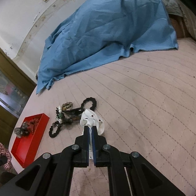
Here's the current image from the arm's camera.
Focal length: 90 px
> Estimate the camera's range to the spot at pixel 27,139. Give it in centimeters.
30.5
> Tell me the distance between the spot at pixel 156,130 and the spot at pixel 137,123. Give it in centimeters.
4.2
> Report the point-to-point distance between the spot at pixel 27,139 and the spot at pixel 103,90. Give it in centimeters.
40.1
> Depth ordering question: the spot at pixel 137,123 in front of the spot at pixel 103,90 relative to the camera? (yes/no)
yes
